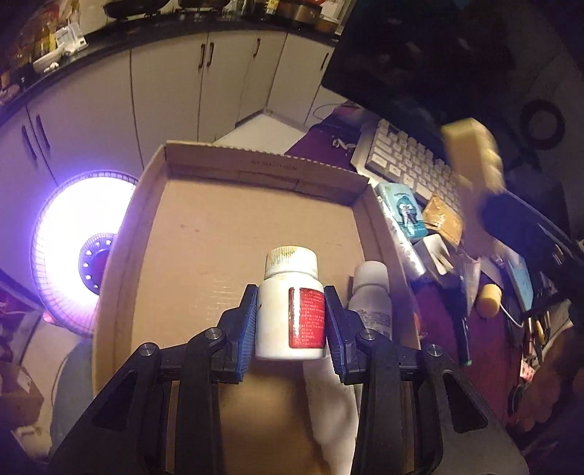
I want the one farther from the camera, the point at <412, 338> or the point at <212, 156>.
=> the point at <212, 156>
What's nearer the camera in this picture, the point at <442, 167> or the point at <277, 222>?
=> the point at <277, 222>
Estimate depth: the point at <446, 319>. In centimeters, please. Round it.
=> 20 centimetres
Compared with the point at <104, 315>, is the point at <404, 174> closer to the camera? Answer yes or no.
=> no
